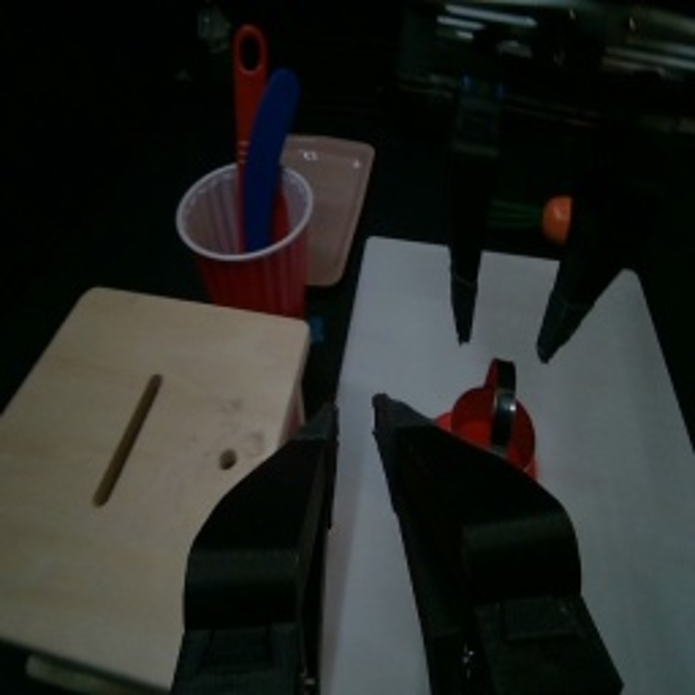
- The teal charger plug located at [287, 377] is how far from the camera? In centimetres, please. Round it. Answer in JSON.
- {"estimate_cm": null}
